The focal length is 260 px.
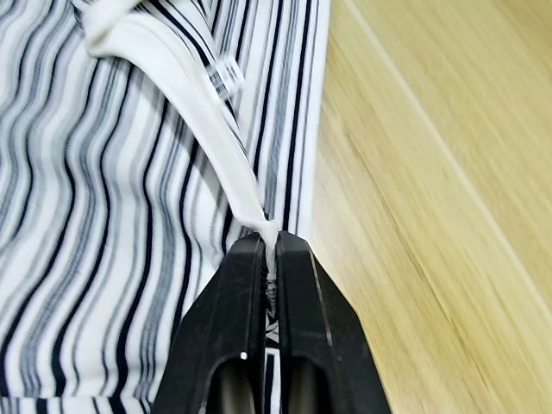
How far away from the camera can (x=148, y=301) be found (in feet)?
0.343

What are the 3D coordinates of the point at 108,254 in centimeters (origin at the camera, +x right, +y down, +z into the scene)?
(-7.0, 1.4, 10.9)

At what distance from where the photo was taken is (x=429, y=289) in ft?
0.416

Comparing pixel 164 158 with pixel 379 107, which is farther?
pixel 379 107

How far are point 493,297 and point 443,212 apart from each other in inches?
1.83

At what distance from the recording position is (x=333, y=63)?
15.3cm

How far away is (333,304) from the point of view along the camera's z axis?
62 mm

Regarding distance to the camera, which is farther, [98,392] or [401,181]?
[401,181]

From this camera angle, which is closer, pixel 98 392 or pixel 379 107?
pixel 98 392

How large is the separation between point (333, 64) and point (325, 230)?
0.327 ft

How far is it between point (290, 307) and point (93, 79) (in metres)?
0.142

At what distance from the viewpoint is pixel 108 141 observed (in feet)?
0.386

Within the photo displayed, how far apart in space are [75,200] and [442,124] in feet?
0.626

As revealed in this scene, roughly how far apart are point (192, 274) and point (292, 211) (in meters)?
0.053

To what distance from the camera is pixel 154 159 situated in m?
0.116

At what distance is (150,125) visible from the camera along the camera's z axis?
0.394ft

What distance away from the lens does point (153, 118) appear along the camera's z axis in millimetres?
121

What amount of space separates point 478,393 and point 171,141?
18.0 centimetres

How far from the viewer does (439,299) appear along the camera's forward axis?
12.6 cm

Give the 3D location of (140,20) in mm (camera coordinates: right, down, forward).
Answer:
(-64, -95, 123)

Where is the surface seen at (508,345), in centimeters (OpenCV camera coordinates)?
(11.0, 5.9, 12.2)
